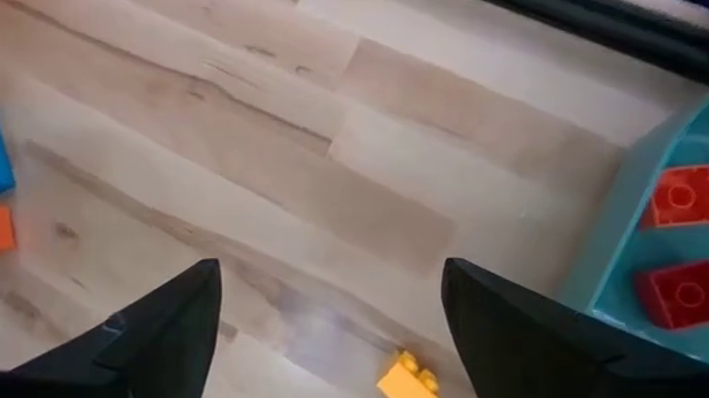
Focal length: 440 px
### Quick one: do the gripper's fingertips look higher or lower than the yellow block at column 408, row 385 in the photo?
Higher

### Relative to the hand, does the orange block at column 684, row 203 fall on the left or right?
Right

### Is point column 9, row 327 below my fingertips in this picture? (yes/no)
Yes

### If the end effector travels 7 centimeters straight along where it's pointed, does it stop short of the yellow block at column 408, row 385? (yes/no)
Yes

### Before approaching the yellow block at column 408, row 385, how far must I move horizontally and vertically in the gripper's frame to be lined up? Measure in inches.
2.0 inches right; 5.0 inches down

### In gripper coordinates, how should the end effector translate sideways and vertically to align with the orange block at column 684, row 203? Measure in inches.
7.9 inches right; 1.1 inches down

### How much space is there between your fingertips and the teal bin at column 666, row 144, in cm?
18.7 centimeters

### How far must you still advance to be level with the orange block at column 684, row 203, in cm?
13.0 centimeters

